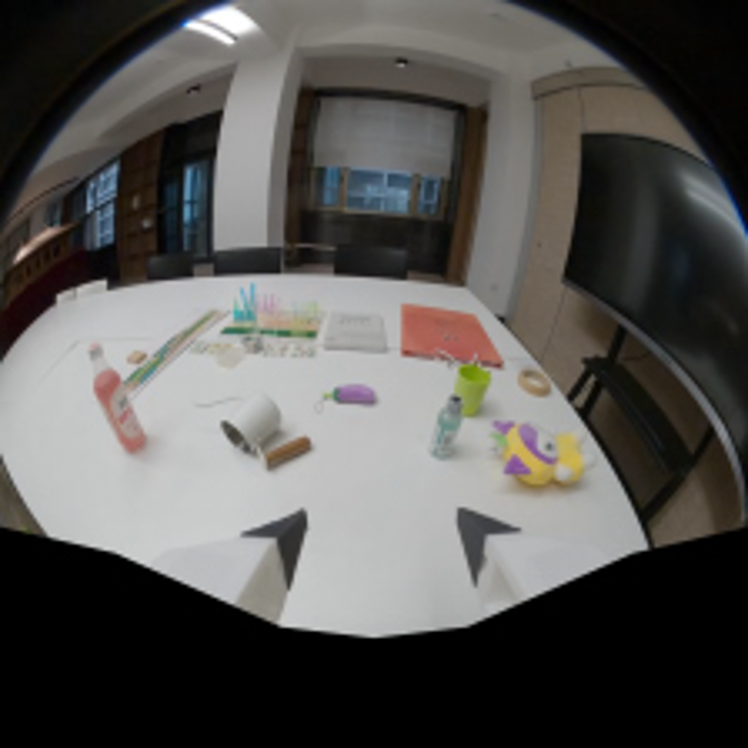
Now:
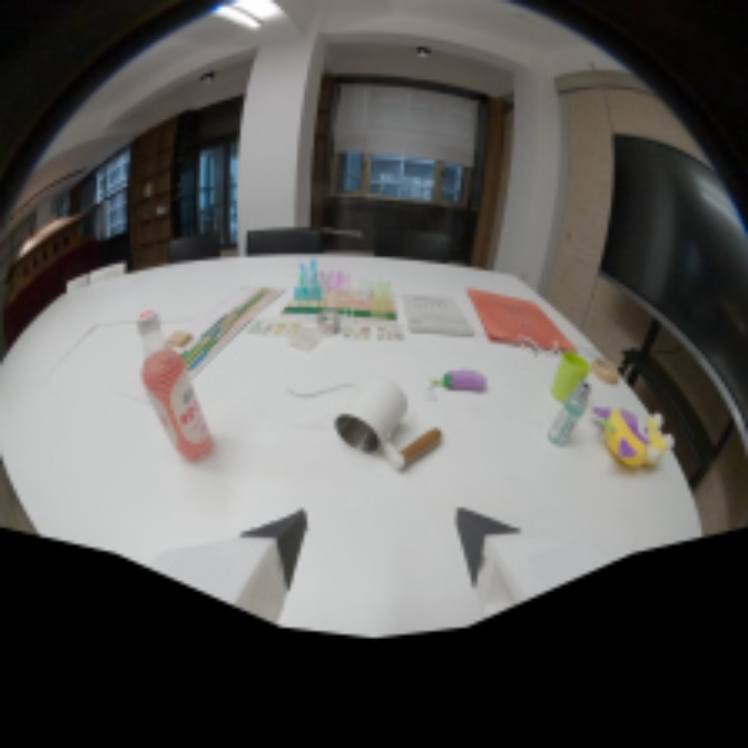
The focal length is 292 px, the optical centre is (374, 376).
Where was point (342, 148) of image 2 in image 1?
[321, 162]
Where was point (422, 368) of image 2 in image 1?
[321, 384]
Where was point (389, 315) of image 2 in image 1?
[308, 334]
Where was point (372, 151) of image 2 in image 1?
[349, 165]
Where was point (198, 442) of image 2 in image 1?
[132, 438]
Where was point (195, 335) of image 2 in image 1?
[148, 354]
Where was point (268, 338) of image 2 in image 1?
[203, 357]
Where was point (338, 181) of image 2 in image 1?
[317, 196]
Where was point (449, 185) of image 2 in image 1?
[427, 197]
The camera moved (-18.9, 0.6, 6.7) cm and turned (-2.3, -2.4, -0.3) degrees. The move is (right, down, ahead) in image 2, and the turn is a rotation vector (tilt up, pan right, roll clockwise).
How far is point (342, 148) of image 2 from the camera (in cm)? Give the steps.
Same point in image 1: (321, 162)
Lens distortion: too large to triangulate
Depth ≈ 351.9 cm
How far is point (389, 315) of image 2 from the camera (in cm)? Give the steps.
Same point in image 1: (308, 334)
Lens distortion: small
Without the rotation = (308, 334) rotated by (2.3, 2.4, 0.3) degrees = (321, 322)
Shift in x = 321 - 389 = -68 px
Pixels from centre = 321 - 374 = -53 px
Depth = (focal length × move right - pixels from centre × move ahead) / shift = (292 × (-18.9) - (-53) × 6.7) / (-68) = (-5518.8 - (-355.1)) / (-68) = -5163.7 / (-68) = 75.9 cm
